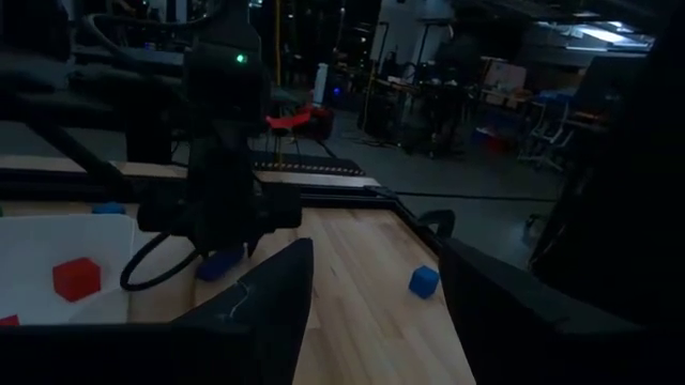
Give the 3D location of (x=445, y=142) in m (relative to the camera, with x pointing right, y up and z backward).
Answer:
(1.363, 0.693, -4.726)

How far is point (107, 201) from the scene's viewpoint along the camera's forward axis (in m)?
0.55

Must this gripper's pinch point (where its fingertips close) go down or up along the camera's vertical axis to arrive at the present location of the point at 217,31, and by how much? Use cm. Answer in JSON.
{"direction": "up", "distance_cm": 17.6}

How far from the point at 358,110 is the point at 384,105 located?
427mm

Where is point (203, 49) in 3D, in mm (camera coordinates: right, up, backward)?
(-130, 131, -314)

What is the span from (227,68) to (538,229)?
10.606 feet

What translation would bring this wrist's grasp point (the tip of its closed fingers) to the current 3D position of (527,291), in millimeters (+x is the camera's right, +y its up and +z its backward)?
(26, -1, 39)

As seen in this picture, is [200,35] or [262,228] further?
[262,228]

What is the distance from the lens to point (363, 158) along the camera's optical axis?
402.5 centimetres

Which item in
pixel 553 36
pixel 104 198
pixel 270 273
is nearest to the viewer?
pixel 270 273

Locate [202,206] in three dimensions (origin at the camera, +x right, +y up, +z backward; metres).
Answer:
(-0.126, -0.012, -0.306)

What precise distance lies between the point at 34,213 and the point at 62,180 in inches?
3.14

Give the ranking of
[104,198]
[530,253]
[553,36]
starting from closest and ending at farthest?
[104,198] → [530,253] → [553,36]

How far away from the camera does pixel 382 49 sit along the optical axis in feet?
16.28

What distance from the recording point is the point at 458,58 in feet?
15.05

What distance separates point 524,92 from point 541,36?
2.548 feet

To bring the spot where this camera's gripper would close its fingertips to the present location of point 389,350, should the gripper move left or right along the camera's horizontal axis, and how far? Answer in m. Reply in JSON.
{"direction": "right", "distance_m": 0.038}

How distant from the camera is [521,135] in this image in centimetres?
523.0

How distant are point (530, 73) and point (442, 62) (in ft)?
4.79

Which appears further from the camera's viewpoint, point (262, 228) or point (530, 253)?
point (530, 253)

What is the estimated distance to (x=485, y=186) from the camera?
154.76 inches

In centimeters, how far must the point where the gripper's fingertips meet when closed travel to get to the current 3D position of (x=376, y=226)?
55.5

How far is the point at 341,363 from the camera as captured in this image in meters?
0.35

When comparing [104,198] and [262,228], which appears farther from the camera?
[104,198]

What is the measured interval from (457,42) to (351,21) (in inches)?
58.35

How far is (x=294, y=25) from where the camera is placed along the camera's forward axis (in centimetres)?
469.3

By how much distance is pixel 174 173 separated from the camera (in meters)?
0.67
